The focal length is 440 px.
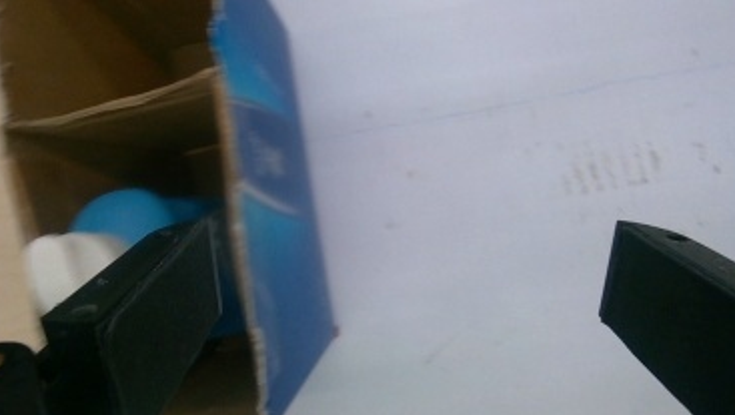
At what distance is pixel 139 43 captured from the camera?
0.27m

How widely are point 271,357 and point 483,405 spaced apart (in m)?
0.21

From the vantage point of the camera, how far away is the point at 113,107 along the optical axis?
177mm

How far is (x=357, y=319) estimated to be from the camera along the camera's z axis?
1.068 ft

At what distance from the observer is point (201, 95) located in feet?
0.63

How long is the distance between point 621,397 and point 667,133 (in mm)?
196

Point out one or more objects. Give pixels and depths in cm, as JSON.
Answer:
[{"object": "box", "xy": [273, 195], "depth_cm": 21.0}]

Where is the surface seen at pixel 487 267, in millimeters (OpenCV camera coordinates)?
(89, 44, 322)

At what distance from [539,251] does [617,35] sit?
6.72 inches

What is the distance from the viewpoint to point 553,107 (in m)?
0.32

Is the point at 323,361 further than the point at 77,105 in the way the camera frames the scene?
Yes

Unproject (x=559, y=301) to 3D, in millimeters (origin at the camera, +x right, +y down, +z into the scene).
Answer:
(141, 69, 319)

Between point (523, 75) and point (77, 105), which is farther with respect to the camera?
point (523, 75)

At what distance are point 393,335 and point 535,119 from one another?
0.631 ft

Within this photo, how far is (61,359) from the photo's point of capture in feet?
0.20

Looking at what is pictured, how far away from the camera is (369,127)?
0.33 metres

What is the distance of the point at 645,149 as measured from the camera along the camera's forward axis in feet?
1.04

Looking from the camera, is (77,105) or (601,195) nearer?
(77,105)
